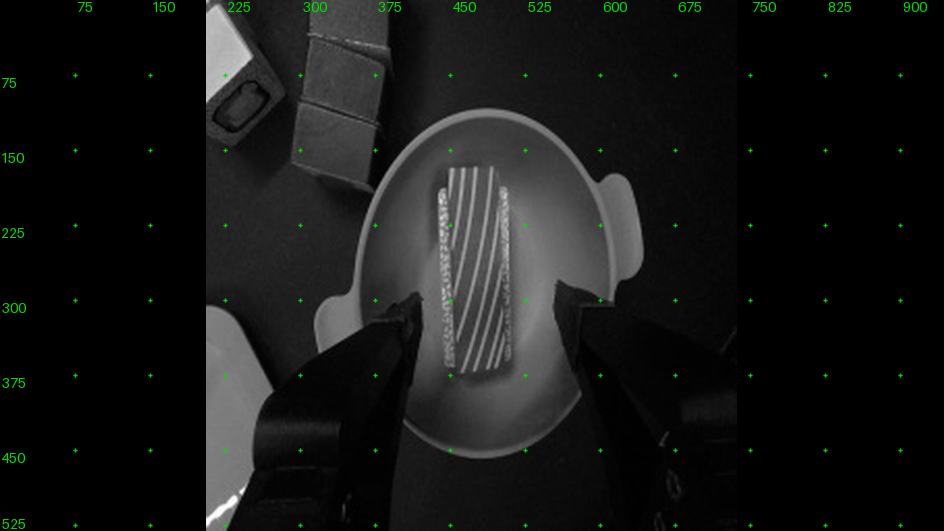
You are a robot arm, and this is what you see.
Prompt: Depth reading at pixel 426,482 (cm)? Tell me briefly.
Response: Roughly 18.3 centimetres.

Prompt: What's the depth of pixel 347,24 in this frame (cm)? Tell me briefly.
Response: 13.7 centimetres from the camera.

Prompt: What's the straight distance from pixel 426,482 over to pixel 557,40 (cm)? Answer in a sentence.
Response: I get 20.3 centimetres.

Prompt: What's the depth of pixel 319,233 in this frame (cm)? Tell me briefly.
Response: Maybe 16.9 centimetres.

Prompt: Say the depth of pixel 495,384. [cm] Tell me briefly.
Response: Maybe 17.2 centimetres.

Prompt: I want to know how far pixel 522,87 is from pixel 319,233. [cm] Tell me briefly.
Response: Roughly 12.6 centimetres in a straight line.

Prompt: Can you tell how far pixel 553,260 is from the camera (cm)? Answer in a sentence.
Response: Pixel 553,260 sits about 17.6 centimetres away.

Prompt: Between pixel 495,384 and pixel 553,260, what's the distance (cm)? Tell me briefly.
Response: Looks like 5.9 centimetres.

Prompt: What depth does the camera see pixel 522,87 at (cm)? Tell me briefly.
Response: 18.4 centimetres, roughly.

